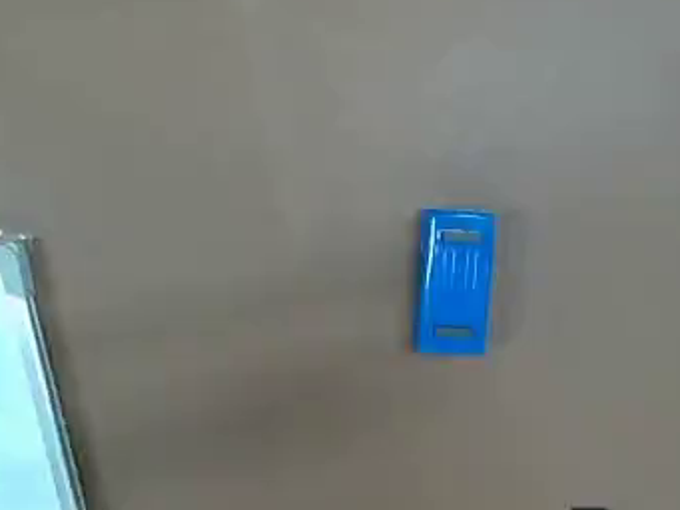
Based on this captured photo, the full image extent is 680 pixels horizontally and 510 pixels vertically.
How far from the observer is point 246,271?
61.3 cm

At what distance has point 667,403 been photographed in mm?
598

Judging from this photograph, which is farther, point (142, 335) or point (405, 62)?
point (142, 335)

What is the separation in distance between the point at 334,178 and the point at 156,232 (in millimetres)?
146

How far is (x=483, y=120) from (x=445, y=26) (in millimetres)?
76

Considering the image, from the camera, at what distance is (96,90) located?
0.606m

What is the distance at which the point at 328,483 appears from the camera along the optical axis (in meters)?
0.628

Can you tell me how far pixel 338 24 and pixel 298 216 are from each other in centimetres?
14.9

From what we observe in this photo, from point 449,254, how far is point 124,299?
10.26 inches

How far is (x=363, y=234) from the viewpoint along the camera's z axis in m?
0.602

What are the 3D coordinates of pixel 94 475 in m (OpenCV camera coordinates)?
(-0.199, 0.179, 0.644)

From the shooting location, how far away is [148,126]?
60.6 cm

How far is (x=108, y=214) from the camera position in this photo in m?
0.617

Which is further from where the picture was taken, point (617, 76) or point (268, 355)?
point (268, 355)

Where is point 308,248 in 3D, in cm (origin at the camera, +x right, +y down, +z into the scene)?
(-2.4, -0.6, 60.7)

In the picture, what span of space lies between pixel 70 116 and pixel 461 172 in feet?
1.003

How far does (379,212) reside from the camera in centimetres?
59.9

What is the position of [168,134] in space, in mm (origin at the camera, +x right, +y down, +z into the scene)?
(-132, -94, 606)

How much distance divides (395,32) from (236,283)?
0.230 m

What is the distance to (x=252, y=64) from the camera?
594mm

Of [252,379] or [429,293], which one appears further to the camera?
[252,379]
